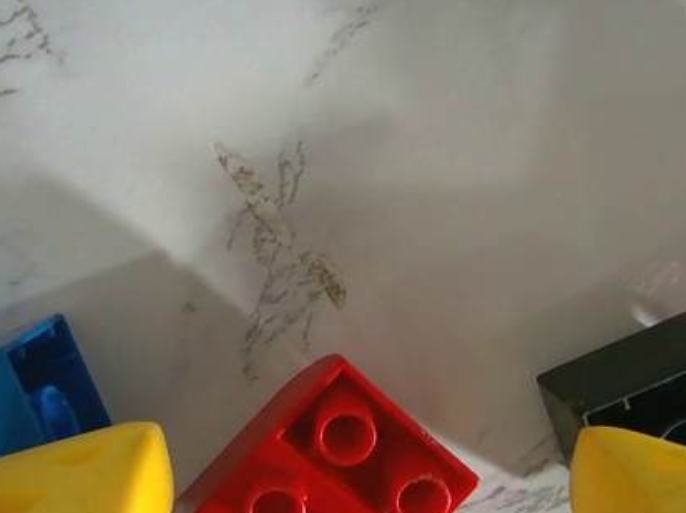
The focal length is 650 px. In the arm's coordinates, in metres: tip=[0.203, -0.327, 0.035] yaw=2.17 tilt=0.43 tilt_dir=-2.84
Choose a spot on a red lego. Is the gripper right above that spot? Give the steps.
Red lego: pixel (326, 492)
Spot straight below the gripper: (366, 446)
Offset right in the image ≈ -0.006 m
Offset up in the image ≈ -0.009 m
Image right, in the arm's axes = (cos(yaw), sin(yaw)) = (cos(2.17), sin(2.17)) = (-0.564, 0.826)
Image up, in the arm's axes = (-sin(yaw), cos(yaw)) = (-0.826, -0.564)
Move = offset right × image right + offset up × image up = -0.006 × (-0.564, 0.826) + (-0.009) × (-0.826, -0.564) = (0.011, 0.000) m
New position = tip + move = (0.203, -0.327) + (0.011, 0.000) = (0.214, -0.327) m
Distance to move = √(0.011² + 0.000²) = 0.011 m
Lined up (within 0.02 m)? 0.011 < 0.02, so yes
